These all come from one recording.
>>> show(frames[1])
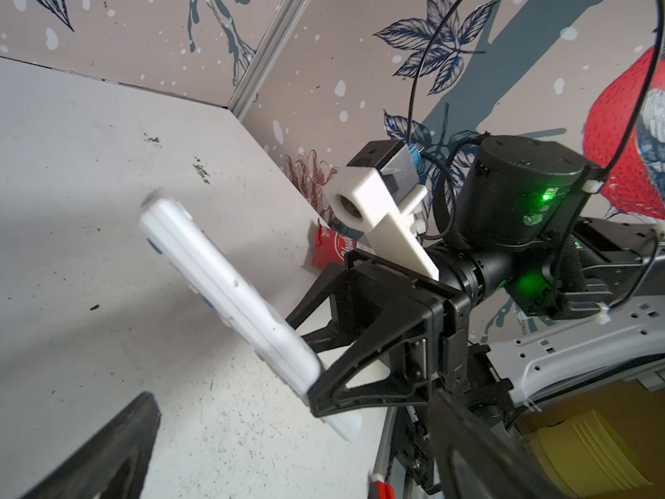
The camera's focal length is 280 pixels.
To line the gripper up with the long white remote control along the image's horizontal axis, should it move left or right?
left
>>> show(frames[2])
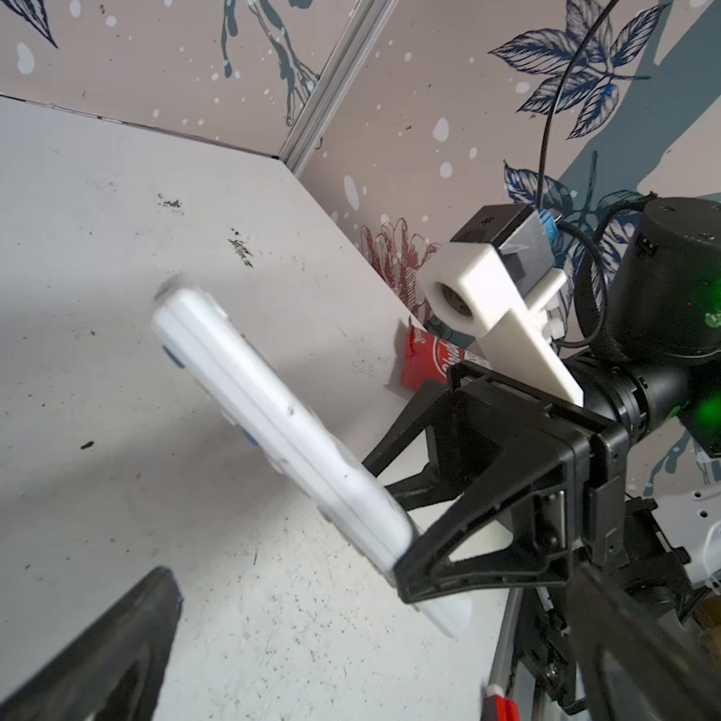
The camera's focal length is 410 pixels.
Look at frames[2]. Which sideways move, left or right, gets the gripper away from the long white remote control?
right
